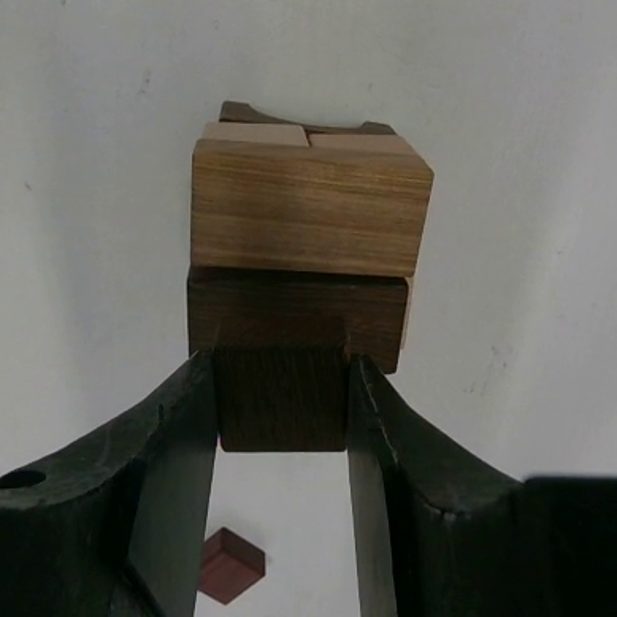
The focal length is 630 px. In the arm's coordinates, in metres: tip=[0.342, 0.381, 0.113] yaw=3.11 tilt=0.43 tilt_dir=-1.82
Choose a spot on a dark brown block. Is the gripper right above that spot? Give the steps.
Dark brown block: pixel (279, 386)
Spot straight below the gripper: (283, 364)
Gap right in the picture ≈ -0.001 m
Gap up in the picture ≈ -0.003 m
Picture right, in the arm's axes = (cos(yaw), sin(yaw)) = (cos(3.11), sin(3.11)) = (-1.000, 0.032)
Picture up, in the arm's axes = (-sin(yaw), cos(yaw)) = (-0.032, -1.000)
Move = gap right × picture right + gap up × picture up = -0.001 × (-1.000, 0.032) + (-0.003) × (-0.032, -1.000) = (0.001, 0.003) m
Target = tip + move = (0.342, 0.381) + (0.001, 0.003) = (0.343, 0.384) m
Length of the move = √(0.001² + 0.003²) = 0.003 m
Lined up (within 0.02 m)? 0.003 < 0.02, so yes
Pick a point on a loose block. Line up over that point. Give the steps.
Loose block: pixel (226, 563)
Spot straight below the gripper: (283, 364)
Gap right in the picture ≈ -0.027 m
Gap up in the picture ≈ -0.169 m
Picture right, in the arm's axes = (cos(yaw), sin(yaw)) = (cos(3.11), sin(3.11)) = (-1.000, 0.032)
Picture up, in the arm's axes = (-sin(yaw), cos(yaw)) = (-0.032, -1.000)
Move = gap right × picture right + gap up × picture up = -0.027 × (-1.000, 0.032) + (-0.169) × (-0.032, -1.000) = (0.032, 0.168) m
Target = tip + move = (0.342, 0.381) + (0.032, 0.168) = (0.374, 0.549) m
Length of the move = √(0.032² + 0.168²) = 0.171 m
Lined up before the move (within 0.02 m)? 0.171 ≥ 0.02, so no
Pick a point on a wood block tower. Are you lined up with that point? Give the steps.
Wood block tower: pixel (308, 203)
Spot straight below the gripper: (283, 364)
Gap right in the picture ≈ 0.008 m
Gap up in the picture ≈ 0.032 m
Picture right, in the arm's axes = (cos(yaw), sin(yaw)) = (cos(3.11), sin(3.11)) = (-1.000, 0.032)
Picture up, in the arm's axes = (-sin(yaw), cos(yaw)) = (-0.032, -1.000)
Move = gap right × picture right + gap up × picture up = 0.008 × (-1.000, 0.032) + 0.032 × (-0.032, -1.000) = (-0.009, -0.032) m
Target = tip + move = (0.342, 0.381) + (-0.009, -0.032) = (0.333, 0.349) m
Length of the move = √((-0.009)² + (-0.032)²) = 0.033 m
Lined up (within 0.02 m)? 0.033 ≥ 0.02, so no
